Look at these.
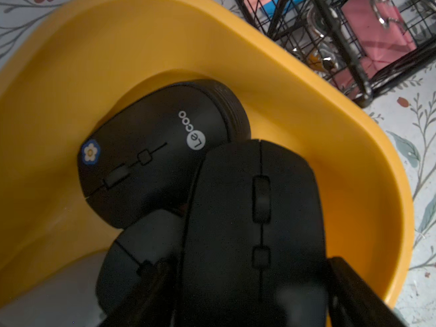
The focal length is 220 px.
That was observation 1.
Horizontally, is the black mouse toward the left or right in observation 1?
left
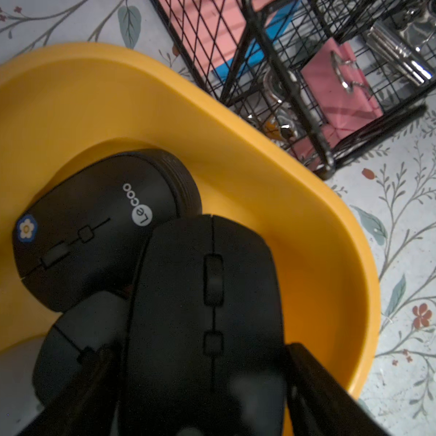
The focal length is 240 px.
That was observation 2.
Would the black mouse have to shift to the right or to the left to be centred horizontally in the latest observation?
right
